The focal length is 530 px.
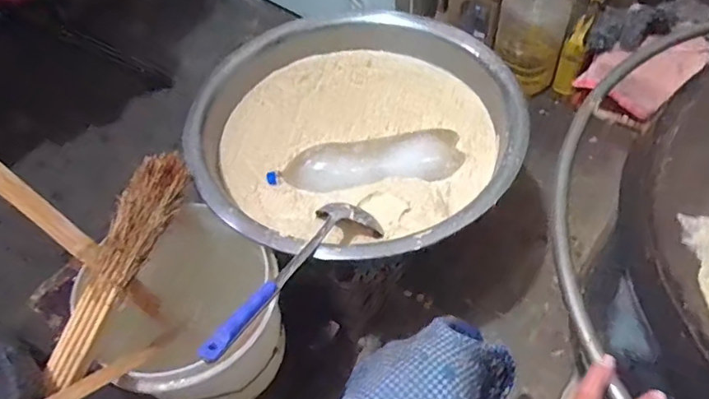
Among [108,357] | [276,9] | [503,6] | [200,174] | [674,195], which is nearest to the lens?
[674,195]

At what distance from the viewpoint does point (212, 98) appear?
3.019ft

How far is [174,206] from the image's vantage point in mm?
761

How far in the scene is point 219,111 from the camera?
93.9 centimetres

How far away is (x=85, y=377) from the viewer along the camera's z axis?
0.634 m

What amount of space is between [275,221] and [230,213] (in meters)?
0.092

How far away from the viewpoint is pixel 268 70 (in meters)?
0.990

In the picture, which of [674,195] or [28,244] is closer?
[674,195]

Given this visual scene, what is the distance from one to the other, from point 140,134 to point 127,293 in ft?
2.776

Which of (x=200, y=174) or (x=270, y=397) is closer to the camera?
(x=200, y=174)

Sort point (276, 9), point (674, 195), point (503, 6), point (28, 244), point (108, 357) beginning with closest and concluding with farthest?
point (674, 195), point (108, 357), point (503, 6), point (28, 244), point (276, 9)

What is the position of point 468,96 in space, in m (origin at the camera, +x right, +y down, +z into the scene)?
(0.207, -0.185, 0.945)

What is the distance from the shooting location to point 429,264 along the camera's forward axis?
3.588ft

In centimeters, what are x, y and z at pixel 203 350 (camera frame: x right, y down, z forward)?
(-15.3, 15.4, 55.2)

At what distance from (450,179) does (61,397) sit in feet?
1.970

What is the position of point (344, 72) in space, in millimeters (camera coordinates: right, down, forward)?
(-17, -236, 995)

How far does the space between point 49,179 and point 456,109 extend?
1.027m

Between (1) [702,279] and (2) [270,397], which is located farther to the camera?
(2) [270,397]

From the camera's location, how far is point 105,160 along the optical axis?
1386mm

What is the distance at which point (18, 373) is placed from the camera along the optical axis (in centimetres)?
57.5

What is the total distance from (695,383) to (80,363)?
0.691 metres

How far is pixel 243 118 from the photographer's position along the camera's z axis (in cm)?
94.3

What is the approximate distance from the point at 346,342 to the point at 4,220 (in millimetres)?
963
